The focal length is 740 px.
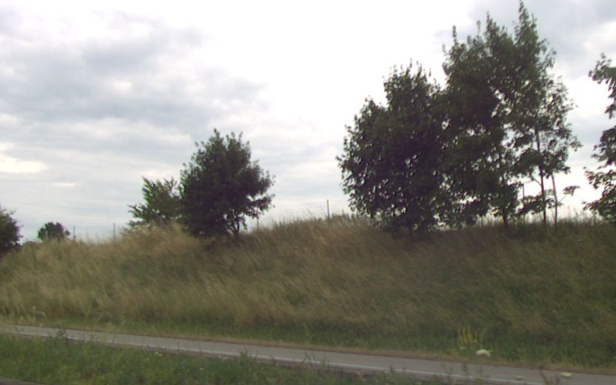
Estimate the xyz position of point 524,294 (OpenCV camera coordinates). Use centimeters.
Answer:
(654, 298, 2203)

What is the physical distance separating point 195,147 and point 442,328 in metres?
17.8

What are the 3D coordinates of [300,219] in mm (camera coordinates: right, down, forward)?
(-331, 1255, 35098)

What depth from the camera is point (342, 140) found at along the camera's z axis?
2838 cm

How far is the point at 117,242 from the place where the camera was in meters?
45.4

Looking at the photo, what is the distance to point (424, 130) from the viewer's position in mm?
27430

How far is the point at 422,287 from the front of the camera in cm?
2497

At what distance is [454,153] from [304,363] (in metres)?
11.6

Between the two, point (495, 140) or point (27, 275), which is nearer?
point (495, 140)

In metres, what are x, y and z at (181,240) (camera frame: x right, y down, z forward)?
(-6.92, 2.57, 40.92)

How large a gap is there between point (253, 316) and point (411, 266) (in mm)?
6245

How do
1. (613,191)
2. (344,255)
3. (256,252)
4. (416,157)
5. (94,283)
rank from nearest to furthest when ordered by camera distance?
(613,191), (416,157), (344,255), (256,252), (94,283)

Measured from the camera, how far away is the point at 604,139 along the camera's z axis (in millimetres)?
21845

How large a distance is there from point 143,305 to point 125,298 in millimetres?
3123

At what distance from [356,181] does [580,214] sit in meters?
8.54

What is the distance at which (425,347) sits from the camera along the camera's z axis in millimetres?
21054

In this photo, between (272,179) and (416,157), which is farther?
(272,179)

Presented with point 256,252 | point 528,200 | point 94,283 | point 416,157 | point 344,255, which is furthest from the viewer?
point 94,283

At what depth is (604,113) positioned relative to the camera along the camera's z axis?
23.3 metres

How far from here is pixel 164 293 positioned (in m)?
34.5

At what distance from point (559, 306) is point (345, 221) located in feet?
45.0

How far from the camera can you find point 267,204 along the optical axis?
119ft

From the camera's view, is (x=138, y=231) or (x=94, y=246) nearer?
(x=94, y=246)
